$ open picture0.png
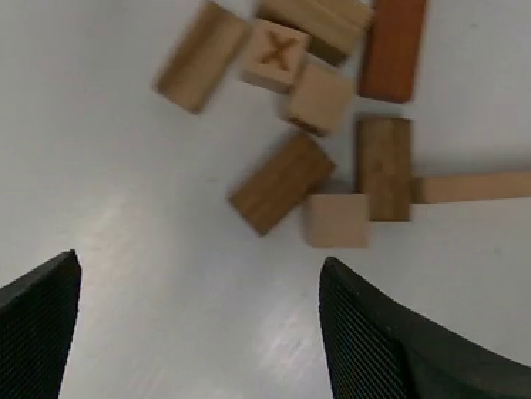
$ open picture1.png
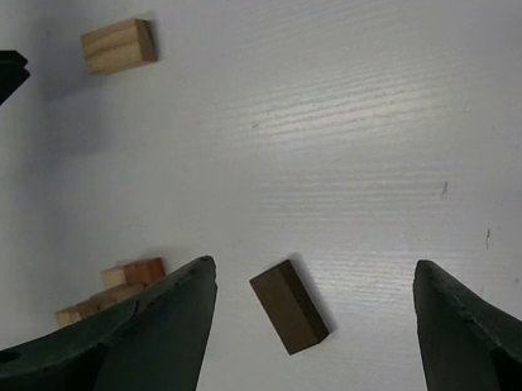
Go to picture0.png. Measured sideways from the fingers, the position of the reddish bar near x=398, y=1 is 11.1 cm right.
